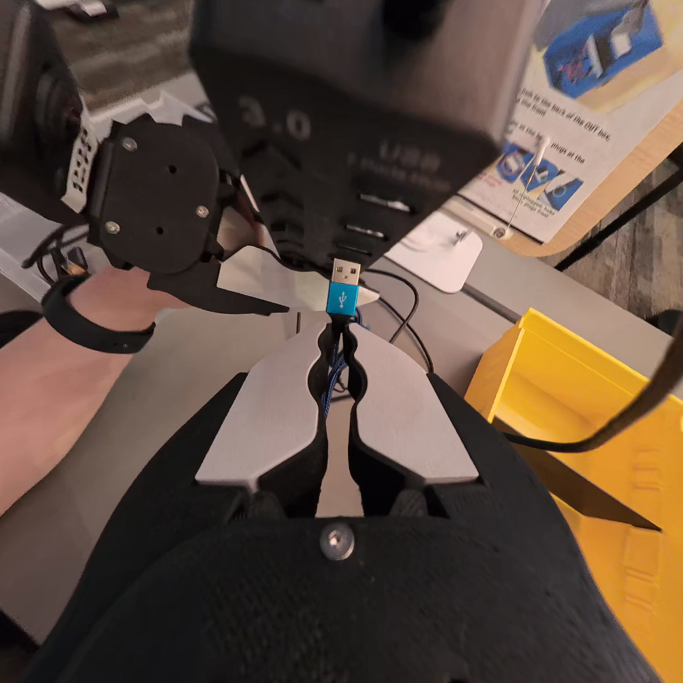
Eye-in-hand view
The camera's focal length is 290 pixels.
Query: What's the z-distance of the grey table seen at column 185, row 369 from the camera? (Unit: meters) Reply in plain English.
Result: Relative to the camera, the grey table seen at column 185, row 369 sits at a depth of 0.34m.
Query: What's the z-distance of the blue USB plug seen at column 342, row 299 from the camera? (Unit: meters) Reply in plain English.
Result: Relative to the camera, the blue USB plug seen at column 342, row 299 sits at a depth of 0.13m.
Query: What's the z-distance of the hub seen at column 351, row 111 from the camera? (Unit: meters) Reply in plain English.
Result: Relative to the camera, the hub seen at column 351, row 111 sits at a depth of 0.04m.
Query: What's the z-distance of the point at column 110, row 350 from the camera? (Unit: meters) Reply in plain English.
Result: Relative to the camera, the point at column 110, row 350 sits at a depth of 0.23m.
